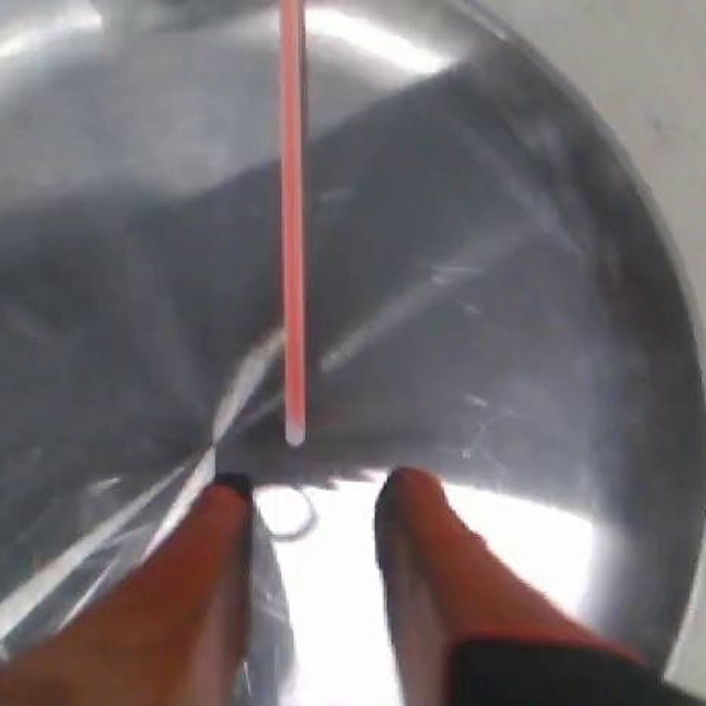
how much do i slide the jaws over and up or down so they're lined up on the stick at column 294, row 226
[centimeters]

Left 1 cm / up 3 cm.

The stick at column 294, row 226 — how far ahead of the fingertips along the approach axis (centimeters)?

9 cm.

